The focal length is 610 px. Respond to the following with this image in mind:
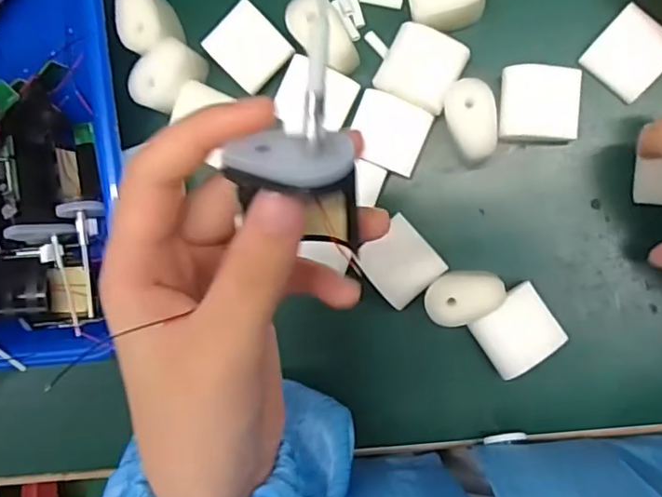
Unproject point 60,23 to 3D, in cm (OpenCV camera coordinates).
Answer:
(-14.5, -12.1, 32.6)

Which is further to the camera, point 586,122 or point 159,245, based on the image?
point 586,122

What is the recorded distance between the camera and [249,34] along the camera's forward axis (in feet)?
1.002

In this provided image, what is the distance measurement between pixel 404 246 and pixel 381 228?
0.116 metres

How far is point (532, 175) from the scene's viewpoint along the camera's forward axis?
0.301 metres

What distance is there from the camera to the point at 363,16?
0.309 meters

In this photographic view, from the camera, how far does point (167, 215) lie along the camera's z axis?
18.4 centimetres

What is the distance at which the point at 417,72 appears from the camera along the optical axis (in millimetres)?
288

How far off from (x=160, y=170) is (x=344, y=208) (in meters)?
0.054

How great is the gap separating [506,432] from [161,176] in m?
0.213

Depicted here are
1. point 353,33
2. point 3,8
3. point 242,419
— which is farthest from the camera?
point 3,8

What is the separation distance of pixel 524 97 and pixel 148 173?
187mm

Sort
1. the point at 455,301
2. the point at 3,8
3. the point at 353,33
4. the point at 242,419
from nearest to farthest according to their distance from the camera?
the point at 242,419
the point at 455,301
the point at 353,33
the point at 3,8

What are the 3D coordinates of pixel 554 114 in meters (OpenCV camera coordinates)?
(0.106, -0.064, 0.283)

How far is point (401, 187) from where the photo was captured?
0.997 feet

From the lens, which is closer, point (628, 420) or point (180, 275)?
point (180, 275)

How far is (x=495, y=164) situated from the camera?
302 mm

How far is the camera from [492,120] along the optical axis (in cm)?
27.3

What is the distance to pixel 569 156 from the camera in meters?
0.296

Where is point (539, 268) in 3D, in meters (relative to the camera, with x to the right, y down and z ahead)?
(0.104, 0.010, 0.303)

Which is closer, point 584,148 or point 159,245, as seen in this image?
point 159,245

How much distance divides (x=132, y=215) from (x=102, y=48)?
170 mm

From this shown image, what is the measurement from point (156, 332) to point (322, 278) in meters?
0.054
